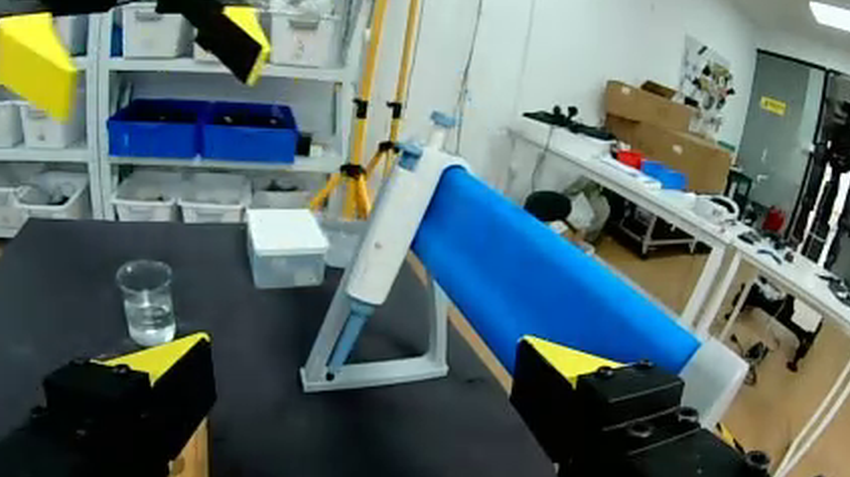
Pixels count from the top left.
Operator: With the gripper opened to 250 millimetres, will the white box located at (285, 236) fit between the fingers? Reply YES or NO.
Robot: YES
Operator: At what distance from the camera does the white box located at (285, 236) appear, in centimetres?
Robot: Roughly 59.5 centimetres from the viewpoint.
